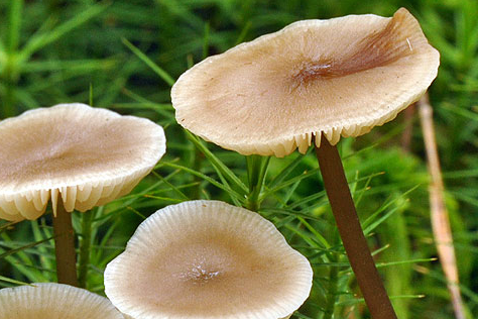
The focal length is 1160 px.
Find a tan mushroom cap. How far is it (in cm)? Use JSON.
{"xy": [307, 83], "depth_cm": 10.3}
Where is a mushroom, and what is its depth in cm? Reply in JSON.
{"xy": [64, 180], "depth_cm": 10.7}
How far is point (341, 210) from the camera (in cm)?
10.4
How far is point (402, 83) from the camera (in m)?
0.099
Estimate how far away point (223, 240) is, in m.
0.107
